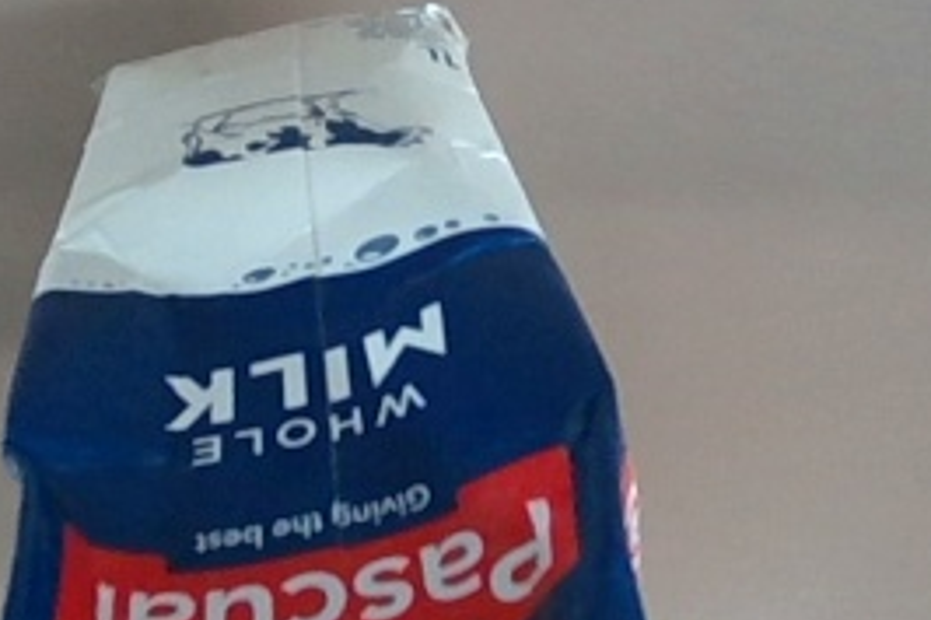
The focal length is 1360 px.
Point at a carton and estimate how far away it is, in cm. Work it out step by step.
Pixel: (320, 516)
Edges: (8, 590), (625, 460)
Span in pixels = √((625 - 8)² + (590 - 460)²) = 631 px
Actual span ≈ 5.8 cm
Distance from the camera = focal length × actual span / span in pixels = 1360 × 5.8 / 631 = 12.5 cm
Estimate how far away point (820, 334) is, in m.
0.464
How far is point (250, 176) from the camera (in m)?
0.186
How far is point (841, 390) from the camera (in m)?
0.473
